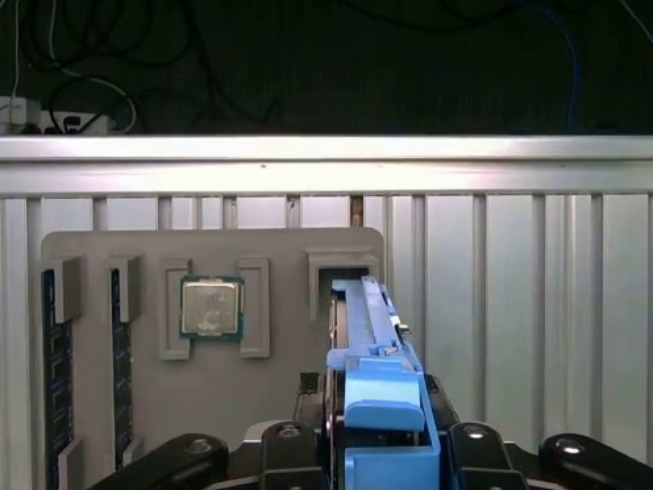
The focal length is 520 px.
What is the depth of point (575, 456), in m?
0.10
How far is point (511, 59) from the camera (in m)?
1.20
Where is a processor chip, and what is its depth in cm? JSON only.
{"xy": [212, 299], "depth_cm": 30.3}
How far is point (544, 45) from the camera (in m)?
1.20
